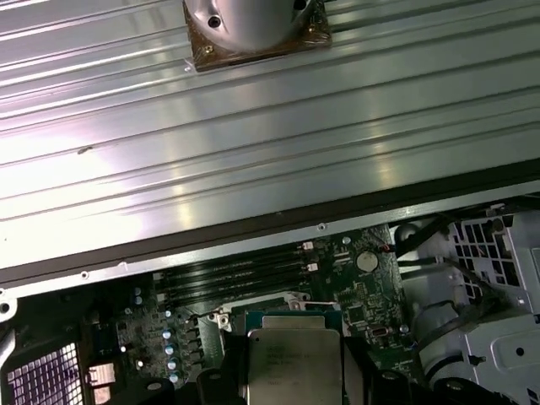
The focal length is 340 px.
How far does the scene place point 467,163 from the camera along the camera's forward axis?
0.366m

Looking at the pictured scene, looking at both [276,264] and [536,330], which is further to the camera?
[276,264]

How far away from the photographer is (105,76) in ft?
1.284

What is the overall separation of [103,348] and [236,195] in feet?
0.665

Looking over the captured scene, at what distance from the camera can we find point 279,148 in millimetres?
374

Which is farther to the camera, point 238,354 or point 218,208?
point 218,208

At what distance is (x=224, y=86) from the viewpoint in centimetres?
38.3

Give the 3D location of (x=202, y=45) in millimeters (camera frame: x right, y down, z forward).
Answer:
(-75, -184, 379)

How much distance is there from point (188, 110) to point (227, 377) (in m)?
0.327

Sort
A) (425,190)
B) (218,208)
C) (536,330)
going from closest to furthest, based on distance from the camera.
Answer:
1. (425,190)
2. (536,330)
3. (218,208)

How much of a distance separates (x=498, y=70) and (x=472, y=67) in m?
0.029

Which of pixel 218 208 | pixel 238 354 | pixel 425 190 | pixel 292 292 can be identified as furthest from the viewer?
pixel 218 208

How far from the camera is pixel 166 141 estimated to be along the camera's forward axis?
379mm

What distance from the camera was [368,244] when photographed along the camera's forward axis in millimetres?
333

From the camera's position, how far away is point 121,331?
0.331 m

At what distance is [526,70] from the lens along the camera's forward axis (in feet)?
1.222

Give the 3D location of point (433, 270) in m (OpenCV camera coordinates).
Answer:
(0.169, 0.065, 0.342)

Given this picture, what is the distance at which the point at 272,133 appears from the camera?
1.234ft

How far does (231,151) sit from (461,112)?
262 millimetres

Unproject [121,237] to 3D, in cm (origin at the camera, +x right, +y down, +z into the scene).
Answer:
(-16.5, 3.4, 37.3)

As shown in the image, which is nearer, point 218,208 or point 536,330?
point 536,330

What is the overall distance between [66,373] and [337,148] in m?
0.334

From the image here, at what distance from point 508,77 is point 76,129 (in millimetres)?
498
